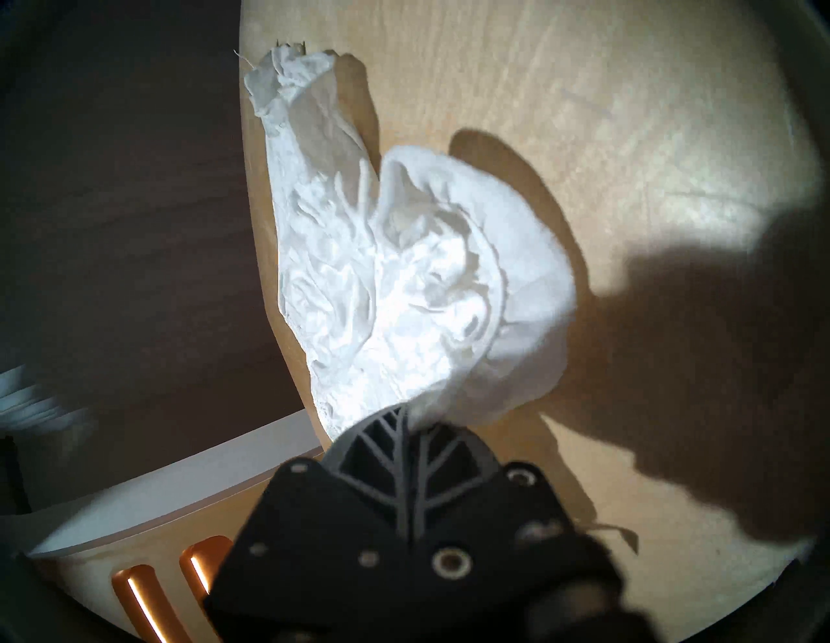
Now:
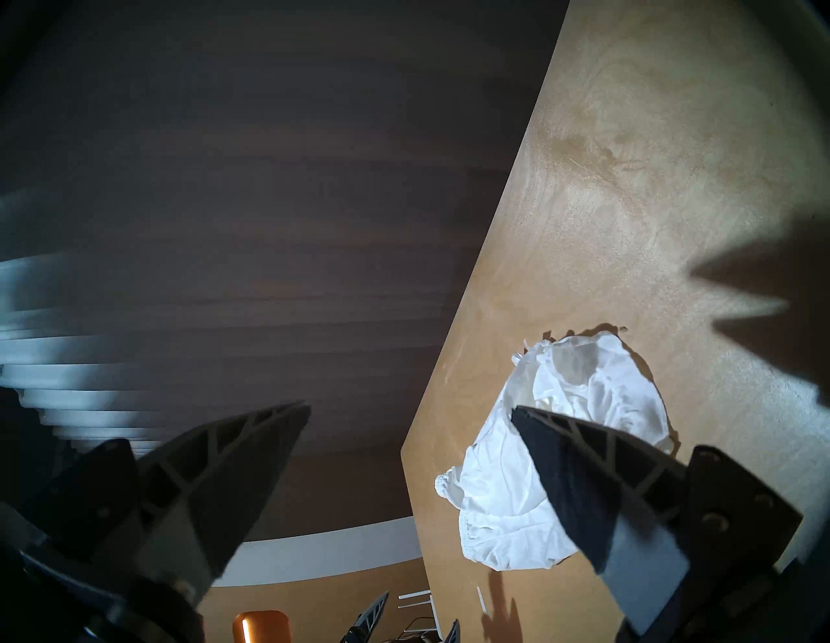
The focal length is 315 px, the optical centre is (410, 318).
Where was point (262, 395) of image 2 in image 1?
[128, 313]
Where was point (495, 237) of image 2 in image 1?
out of view
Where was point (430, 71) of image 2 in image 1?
out of view
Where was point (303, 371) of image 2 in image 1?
[162, 274]
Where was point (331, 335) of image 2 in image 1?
[178, 222]
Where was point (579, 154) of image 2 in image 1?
out of view
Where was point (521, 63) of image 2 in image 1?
out of view
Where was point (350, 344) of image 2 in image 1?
[204, 231]
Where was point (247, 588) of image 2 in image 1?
[180, 523]
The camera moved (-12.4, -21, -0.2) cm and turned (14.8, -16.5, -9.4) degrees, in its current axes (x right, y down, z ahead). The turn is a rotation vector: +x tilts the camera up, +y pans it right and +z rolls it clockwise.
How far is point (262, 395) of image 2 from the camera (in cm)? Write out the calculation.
Match in image 1: (128, 313)
Lens distortion: too large to triangulate
Depth ~ 144.6 cm
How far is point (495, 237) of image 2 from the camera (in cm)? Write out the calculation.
Match in image 1: out of view, so can't triangulate
Depth ~ 33.2 cm
